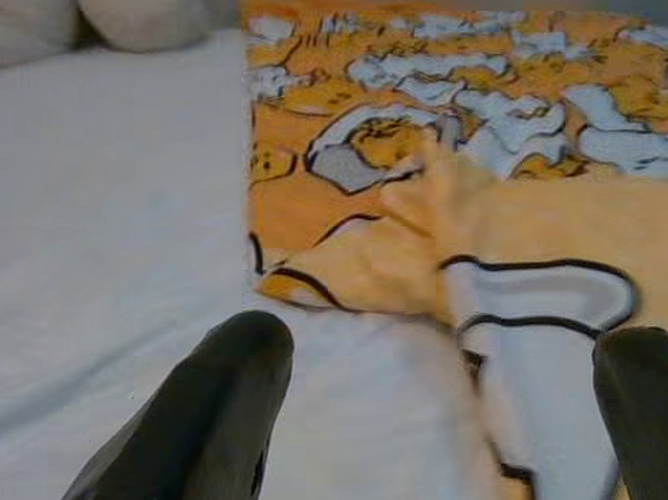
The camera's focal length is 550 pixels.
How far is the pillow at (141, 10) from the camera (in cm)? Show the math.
True span ≈ 19.9 cm
Edges: (81, 10), (205, 10)
Span in the image = 205 − 81 = 124 px
Depth = focal length × true span ÷ span in the image = 550 × 19.9 ÷ 124 = 88.3 cm
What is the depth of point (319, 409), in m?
0.298
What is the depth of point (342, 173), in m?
0.510
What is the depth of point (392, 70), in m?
0.777
